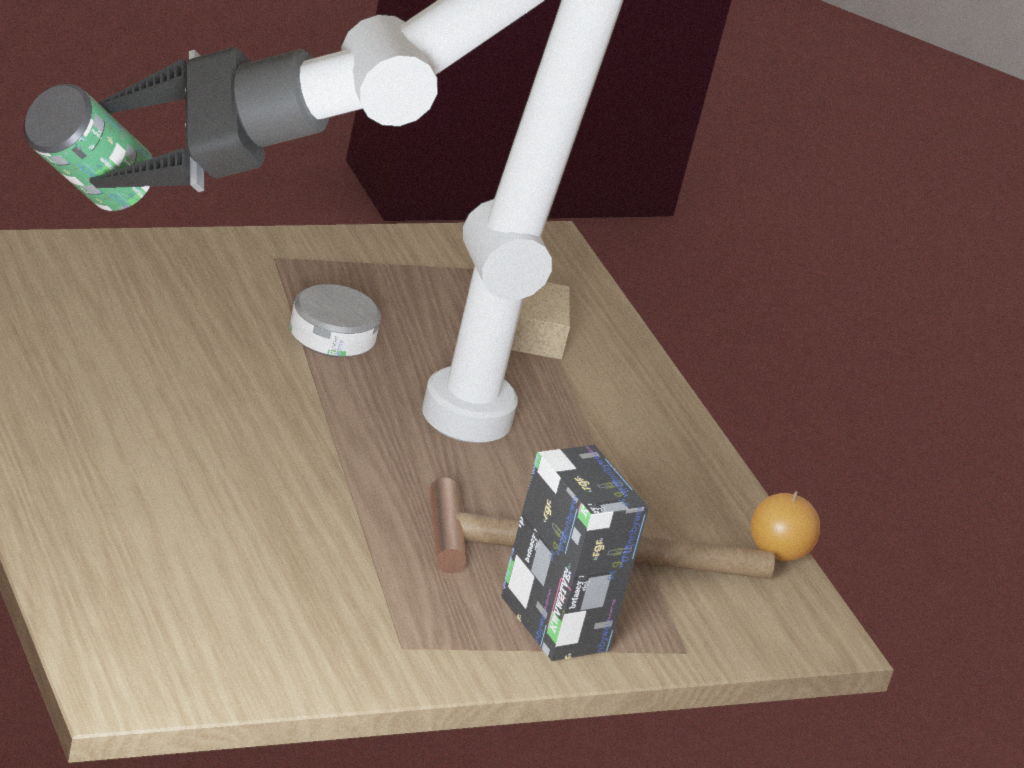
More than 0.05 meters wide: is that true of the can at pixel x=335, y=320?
Yep.

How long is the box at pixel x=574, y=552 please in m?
0.18 meters.

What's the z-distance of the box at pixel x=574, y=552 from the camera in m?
2.69 meters.

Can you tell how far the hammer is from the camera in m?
2.86 meters.

